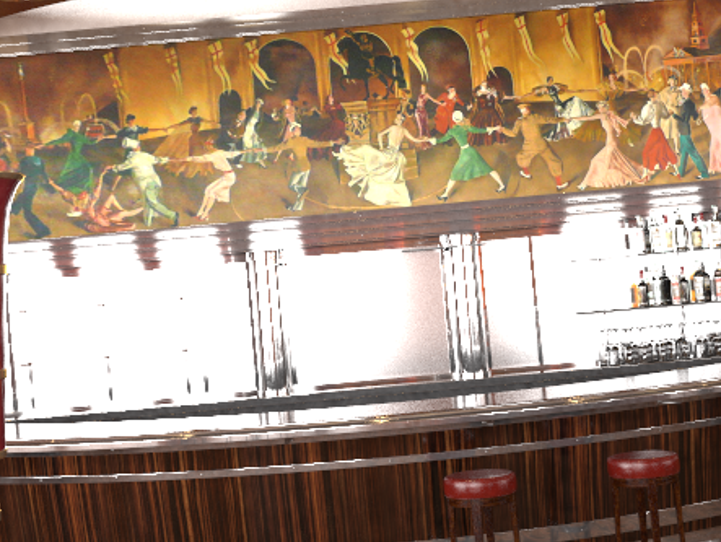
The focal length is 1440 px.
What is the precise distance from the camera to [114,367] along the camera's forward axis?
413 inches

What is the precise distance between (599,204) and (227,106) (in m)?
2.76

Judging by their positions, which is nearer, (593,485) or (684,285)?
(593,485)

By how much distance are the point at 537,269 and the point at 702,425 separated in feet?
9.62

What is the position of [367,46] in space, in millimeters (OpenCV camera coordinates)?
(46, -1615, 10336)

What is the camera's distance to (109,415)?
32.9 feet

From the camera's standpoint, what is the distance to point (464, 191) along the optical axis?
10.3 metres

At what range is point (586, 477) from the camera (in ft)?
24.7

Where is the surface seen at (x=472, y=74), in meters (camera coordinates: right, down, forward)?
(0.81, -1.42, 10.34)

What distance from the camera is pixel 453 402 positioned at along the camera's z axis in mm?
7574

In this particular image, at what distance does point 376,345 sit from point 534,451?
3.19 m

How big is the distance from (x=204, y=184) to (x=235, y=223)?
36 cm

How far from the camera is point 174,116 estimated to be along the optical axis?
33.8ft

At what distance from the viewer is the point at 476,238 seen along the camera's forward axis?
10378 millimetres

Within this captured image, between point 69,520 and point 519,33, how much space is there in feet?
15.8

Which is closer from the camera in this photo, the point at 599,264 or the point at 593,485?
the point at 593,485

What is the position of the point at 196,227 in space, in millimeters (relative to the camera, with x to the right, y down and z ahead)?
(-1171, -314, 10265)

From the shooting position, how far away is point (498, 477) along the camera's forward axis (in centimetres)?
679

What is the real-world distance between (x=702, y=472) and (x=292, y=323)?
143 inches

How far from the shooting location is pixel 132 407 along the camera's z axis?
33.4 feet
